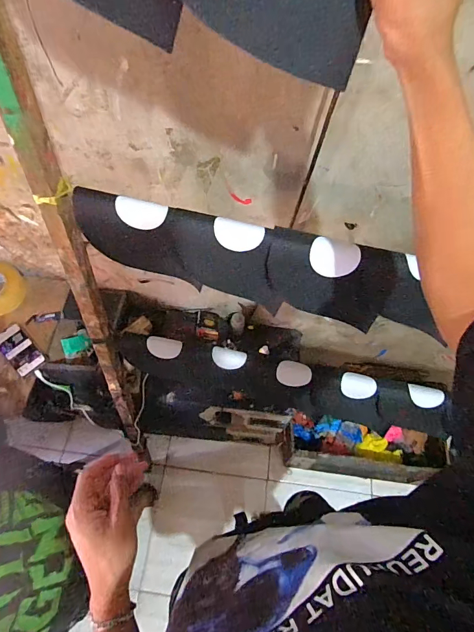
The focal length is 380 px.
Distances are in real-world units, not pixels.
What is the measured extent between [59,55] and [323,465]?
1423mm

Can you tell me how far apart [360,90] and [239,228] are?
10.01 inches

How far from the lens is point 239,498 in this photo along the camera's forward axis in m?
1.424

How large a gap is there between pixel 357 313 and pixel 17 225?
817 mm

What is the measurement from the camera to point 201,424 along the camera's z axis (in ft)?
3.958

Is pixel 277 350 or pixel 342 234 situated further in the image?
pixel 277 350

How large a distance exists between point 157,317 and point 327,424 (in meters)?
0.779

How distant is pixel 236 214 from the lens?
78.1 centimetres

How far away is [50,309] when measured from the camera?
1037 millimetres

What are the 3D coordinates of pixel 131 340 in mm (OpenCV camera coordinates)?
(-289, 67, 1041)

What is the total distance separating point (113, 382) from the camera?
2.979 ft

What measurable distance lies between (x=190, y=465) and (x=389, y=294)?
1.128 m

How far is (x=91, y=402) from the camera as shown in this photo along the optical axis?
1110 millimetres

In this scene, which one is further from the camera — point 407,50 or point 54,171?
point 54,171

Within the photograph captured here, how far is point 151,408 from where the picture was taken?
1108mm

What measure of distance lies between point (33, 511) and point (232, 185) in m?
0.663

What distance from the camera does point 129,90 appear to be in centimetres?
57.9

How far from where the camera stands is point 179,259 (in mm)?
597

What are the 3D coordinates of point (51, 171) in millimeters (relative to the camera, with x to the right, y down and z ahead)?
(-250, -195, 511)

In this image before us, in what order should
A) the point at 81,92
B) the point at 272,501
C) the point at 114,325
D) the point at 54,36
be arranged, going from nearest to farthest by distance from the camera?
the point at 54,36 → the point at 81,92 → the point at 114,325 → the point at 272,501

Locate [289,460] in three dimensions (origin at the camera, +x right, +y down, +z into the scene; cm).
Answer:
(19.9, 55.4, 145.2)

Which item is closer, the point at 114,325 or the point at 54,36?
the point at 54,36

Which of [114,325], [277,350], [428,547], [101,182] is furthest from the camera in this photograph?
[277,350]
